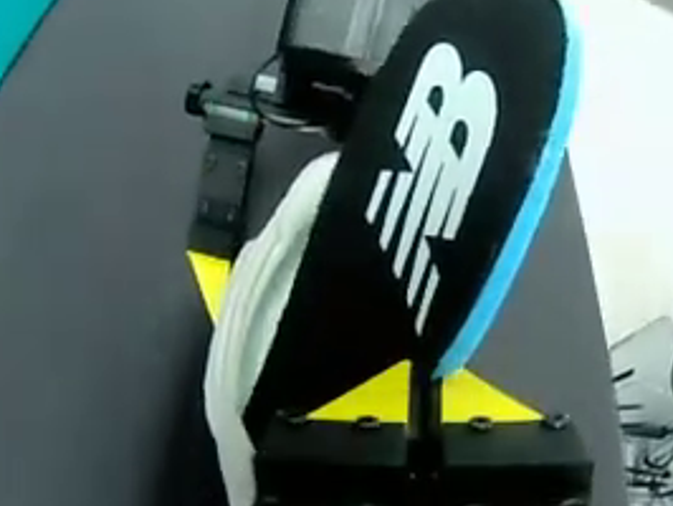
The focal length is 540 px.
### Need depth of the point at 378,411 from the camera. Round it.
4 inches

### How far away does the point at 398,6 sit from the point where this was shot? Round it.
5 inches

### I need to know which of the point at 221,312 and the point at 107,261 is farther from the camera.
The point at 107,261

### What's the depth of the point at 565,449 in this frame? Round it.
3 inches

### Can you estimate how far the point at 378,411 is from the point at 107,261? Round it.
8 inches

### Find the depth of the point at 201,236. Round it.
9 inches

